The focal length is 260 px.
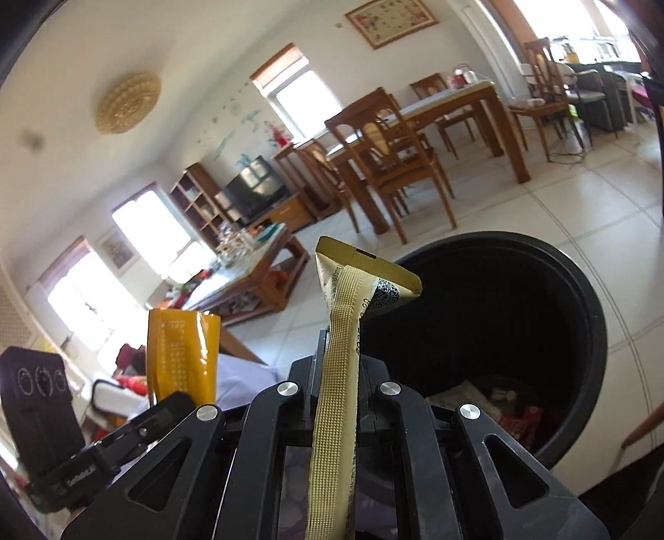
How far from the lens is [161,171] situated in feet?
12.76

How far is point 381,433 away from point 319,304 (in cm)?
177.7

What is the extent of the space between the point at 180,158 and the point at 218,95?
149.2cm

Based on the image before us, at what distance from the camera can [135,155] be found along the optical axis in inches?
110.50

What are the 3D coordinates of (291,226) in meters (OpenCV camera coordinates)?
(-0.581, -0.738, 3.531)

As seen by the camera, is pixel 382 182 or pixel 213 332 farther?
pixel 382 182

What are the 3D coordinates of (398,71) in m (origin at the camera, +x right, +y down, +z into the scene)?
(0.808, -2.572, 2.343)

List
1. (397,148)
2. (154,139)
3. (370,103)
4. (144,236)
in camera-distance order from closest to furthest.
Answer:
(370,103), (397,148), (154,139), (144,236)

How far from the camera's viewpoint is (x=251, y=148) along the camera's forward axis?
347.4 cm

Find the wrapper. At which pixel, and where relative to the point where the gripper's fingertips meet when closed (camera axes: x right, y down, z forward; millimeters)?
[183, 357], offset (-110, 21, 29)

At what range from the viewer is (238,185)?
3.62m

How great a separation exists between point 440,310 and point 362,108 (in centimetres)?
133.9

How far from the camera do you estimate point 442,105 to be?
1.31 meters

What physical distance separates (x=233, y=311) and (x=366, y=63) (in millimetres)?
3396

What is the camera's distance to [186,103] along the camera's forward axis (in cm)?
269.1

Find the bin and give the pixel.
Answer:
(589,332)

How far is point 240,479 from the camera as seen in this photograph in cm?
4.5

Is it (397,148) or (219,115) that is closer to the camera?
(397,148)

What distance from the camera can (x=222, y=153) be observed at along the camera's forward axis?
142.18 inches
